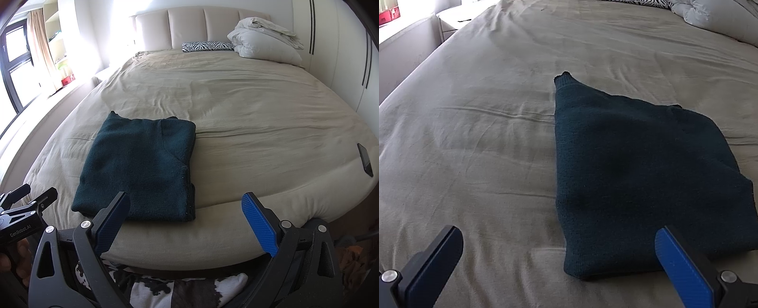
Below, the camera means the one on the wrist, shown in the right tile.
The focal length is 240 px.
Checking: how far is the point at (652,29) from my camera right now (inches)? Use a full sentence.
The range from the camera to the point at (652,29) is 34.0 inches.
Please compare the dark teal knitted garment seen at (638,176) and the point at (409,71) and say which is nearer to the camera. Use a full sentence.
Between the dark teal knitted garment seen at (638,176) and the point at (409,71), the lens is nearest to the dark teal knitted garment seen at (638,176).
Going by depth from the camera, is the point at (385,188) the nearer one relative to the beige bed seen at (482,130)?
Yep.
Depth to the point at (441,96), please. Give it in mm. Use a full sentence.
Measured from the camera, the point at (441,96) is 375 millimeters away.
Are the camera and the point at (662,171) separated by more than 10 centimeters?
Yep.
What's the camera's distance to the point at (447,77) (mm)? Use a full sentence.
The point at (447,77) appears at a camera distance of 429 millimeters.
